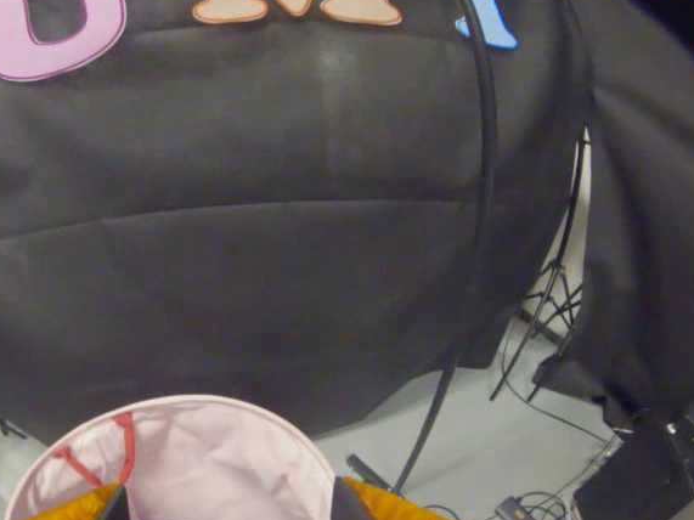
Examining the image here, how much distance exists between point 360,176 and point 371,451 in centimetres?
84.5

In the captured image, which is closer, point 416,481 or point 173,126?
point 173,126

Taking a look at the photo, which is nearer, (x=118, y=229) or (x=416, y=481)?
(x=118, y=229)

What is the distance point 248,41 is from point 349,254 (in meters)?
0.44

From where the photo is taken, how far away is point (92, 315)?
549mm

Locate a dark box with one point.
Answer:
[642,487]

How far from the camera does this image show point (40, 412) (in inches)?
22.99

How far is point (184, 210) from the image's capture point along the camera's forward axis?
55.9cm

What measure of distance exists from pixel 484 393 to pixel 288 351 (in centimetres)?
82.9

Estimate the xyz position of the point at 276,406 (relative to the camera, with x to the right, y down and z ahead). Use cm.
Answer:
(-14.8, 37.2, 80.8)

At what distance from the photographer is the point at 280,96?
550 mm

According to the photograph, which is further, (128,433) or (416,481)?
(416,481)

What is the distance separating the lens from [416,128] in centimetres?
64.1

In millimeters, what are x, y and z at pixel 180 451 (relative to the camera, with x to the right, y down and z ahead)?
(-221, 301, 443)

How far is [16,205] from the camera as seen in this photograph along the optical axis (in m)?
0.45

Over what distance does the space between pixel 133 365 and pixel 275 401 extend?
335mm

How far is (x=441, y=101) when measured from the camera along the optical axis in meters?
0.64

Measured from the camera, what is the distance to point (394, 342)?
87.2 cm
